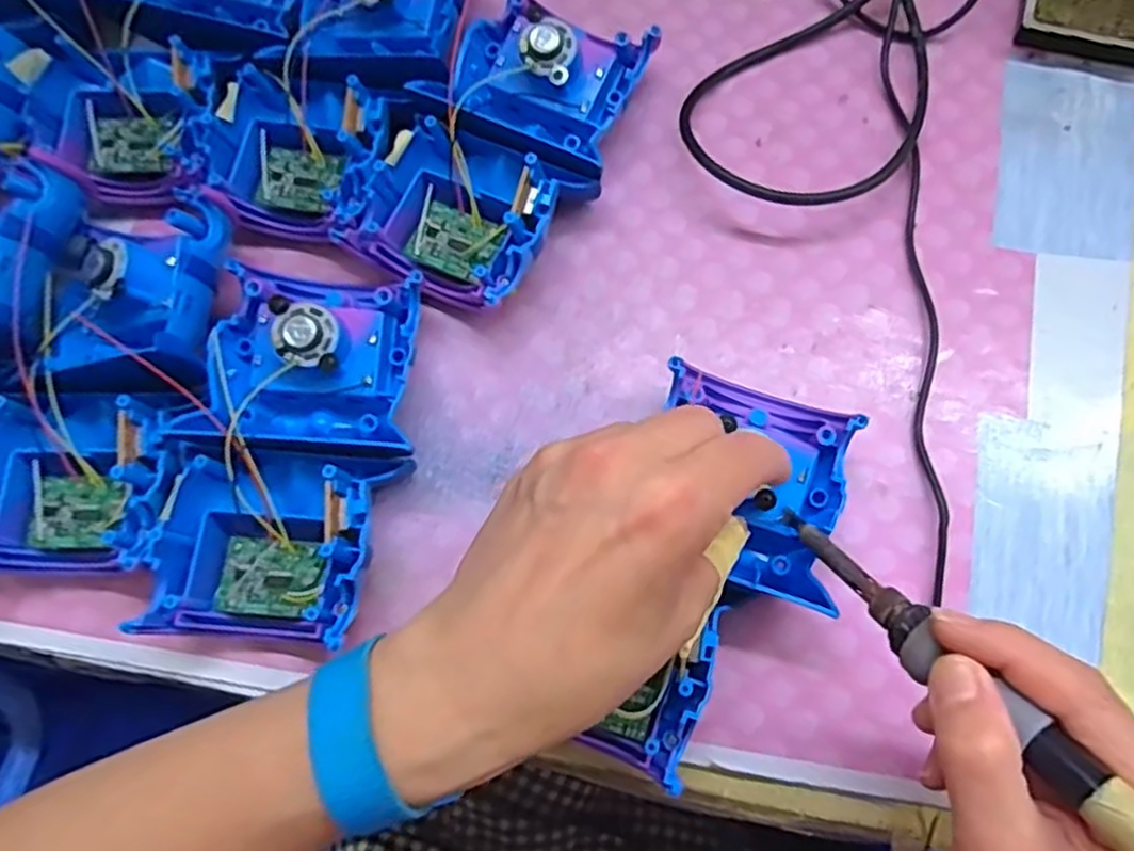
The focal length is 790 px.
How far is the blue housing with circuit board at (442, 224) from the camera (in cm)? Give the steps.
Edges: (375, 165), (536, 256)
Real span ≈ 8.5 cm
Span in the image = √((536 − 375)² + (256 − 165)²) = 185 px
Depth = focal length × real span ÷ span in the image = 790 × 8.5 ÷ 185 = 36.3 cm
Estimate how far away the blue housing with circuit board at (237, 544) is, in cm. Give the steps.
Edges: (145, 556), (369, 554)
Real span ≈ 9.2 cm
Span in the image = √((369 − 145)² + (556 − 554)²) = 224 px
Depth = focal length × real span ÷ span in the image = 790 × 9.2 ÷ 224 = 32.4 cm
